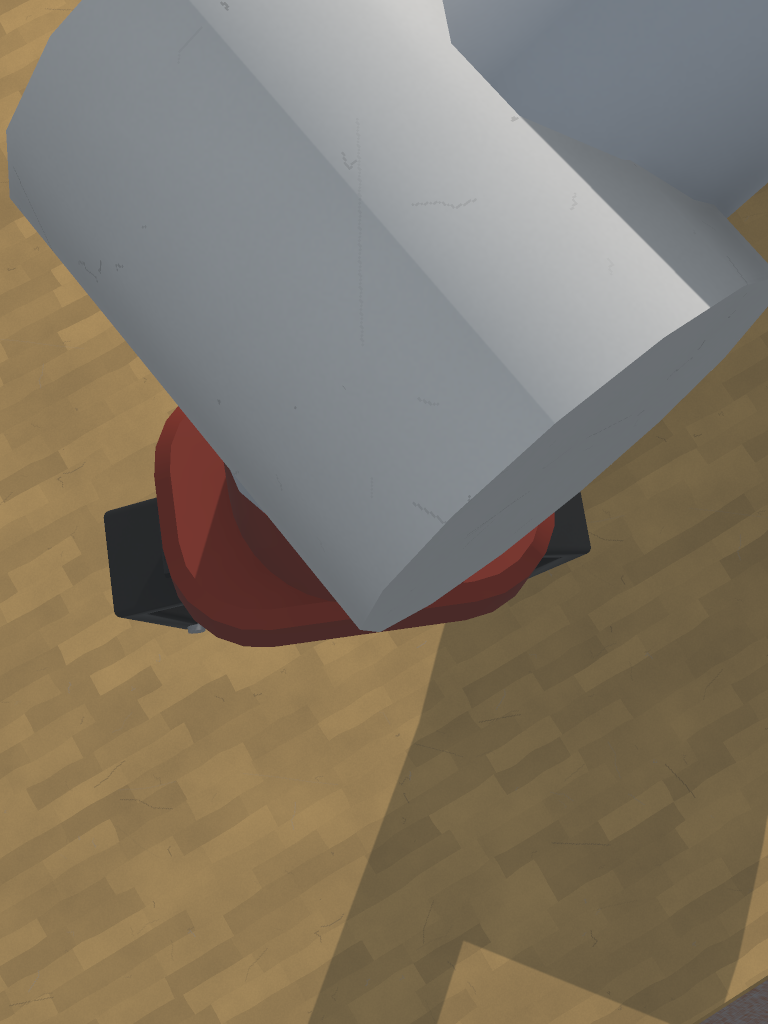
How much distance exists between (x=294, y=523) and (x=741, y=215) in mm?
720

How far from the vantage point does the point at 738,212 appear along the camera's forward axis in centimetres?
88.1

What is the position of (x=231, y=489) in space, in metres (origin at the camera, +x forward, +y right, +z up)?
(0.315, -0.030, 0.004)

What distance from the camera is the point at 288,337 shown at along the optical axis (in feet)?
0.642

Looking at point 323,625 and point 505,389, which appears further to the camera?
point 323,625

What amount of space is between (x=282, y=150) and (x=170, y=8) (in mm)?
24

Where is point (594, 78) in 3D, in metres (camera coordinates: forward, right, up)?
(0.197, 0.026, 0.054)

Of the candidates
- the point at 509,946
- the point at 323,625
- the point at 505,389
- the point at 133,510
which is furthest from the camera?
the point at 509,946

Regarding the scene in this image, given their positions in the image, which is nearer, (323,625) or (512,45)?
(512,45)

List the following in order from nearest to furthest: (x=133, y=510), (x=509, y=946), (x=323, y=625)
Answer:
1. (x=323, y=625)
2. (x=133, y=510)
3. (x=509, y=946)

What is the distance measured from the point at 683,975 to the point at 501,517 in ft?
2.056

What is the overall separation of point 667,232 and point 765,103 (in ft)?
0.078

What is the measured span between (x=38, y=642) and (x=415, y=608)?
61.7 centimetres

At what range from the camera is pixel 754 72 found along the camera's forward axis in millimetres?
200

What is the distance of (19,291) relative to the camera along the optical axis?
868 mm

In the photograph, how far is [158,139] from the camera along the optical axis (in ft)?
0.654

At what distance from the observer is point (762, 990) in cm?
142.0

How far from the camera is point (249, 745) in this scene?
0.812 metres

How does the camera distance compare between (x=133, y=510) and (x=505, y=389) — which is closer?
(x=505, y=389)

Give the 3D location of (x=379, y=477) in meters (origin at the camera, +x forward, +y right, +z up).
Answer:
(0.194, -0.001, 0.004)

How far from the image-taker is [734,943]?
0.791 m

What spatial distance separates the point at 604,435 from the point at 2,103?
748 millimetres

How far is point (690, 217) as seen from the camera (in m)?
0.201
